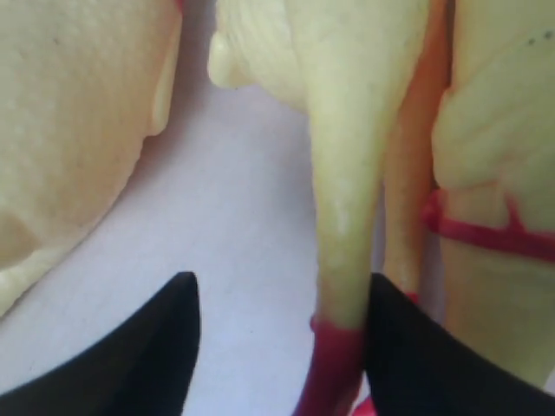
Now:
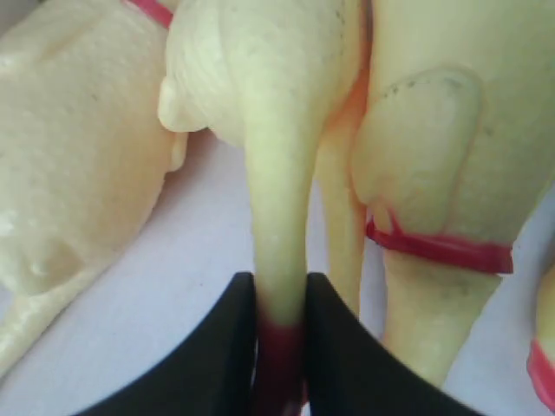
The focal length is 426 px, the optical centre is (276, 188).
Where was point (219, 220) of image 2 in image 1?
[206, 195]
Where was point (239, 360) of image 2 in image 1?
on the gripper
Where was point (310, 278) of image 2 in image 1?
on the gripper
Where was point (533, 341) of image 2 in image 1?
out of view
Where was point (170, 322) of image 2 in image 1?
hidden
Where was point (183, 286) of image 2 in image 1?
[163, 268]
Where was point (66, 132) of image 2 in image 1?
[18, 80]
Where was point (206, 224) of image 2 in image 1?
[191, 200]
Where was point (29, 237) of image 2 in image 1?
out of view
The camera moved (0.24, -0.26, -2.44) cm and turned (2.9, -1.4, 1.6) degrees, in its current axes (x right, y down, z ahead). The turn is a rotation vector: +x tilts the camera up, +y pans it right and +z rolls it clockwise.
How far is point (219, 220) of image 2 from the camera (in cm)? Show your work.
Same point in image 1: (206, 195)
Lens distortion: small
Corrected for the turn = (206, 195) rotated by (-2.9, 1.4, -1.6) degrees = (217, 218)
Parallax in x = 217 - 219 = -2 px, too small to triangulate
Depth by eye ≈ 20.8 cm
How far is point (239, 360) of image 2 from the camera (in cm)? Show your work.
Same point in image 1: it moves with the camera, so can't triangulate
Depth by eye ≈ 8.0 cm
